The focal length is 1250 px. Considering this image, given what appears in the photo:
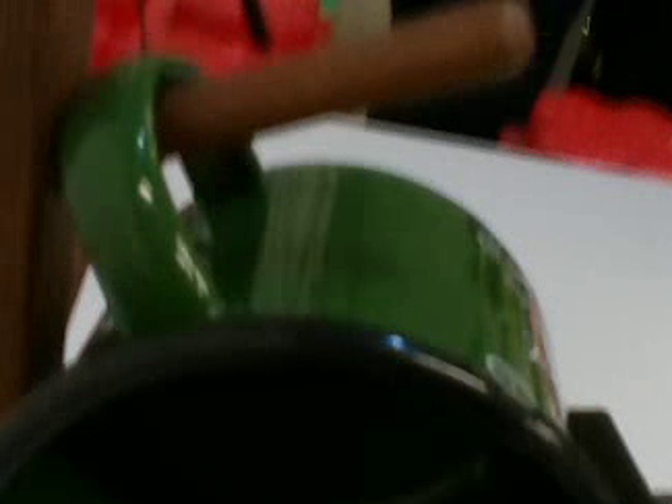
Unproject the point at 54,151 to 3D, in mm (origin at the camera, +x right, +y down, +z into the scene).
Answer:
(-37, -13, 166)

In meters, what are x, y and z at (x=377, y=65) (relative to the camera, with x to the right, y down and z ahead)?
(0.005, -0.023, 0.154)

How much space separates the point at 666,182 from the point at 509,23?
27.02 inches

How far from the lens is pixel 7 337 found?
17.5 cm

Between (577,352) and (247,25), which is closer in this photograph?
(577,352)

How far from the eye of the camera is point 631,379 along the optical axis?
2.039 feet

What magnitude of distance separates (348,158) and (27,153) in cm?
60.7

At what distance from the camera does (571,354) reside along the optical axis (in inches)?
24.80

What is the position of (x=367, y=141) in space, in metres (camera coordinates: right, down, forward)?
(0.020, -0.070, 0.789)

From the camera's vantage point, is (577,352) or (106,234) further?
(577,352)

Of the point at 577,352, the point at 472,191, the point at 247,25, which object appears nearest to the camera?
the point at 577,352

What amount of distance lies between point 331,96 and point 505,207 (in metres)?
0.60

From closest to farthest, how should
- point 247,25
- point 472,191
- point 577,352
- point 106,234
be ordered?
1. point 106,234
2. point 577,352
3. point 472,191
4. point 247,25

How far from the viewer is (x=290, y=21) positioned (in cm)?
109.1

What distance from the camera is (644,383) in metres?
0.62

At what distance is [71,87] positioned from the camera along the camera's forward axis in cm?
16.5

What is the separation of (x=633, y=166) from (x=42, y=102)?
815 mm

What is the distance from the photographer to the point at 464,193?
75.2 centimetres

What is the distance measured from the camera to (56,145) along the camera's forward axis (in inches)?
6.51

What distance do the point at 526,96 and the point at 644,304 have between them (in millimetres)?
395

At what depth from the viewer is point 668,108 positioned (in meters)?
1.05

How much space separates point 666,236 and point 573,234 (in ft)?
0.20
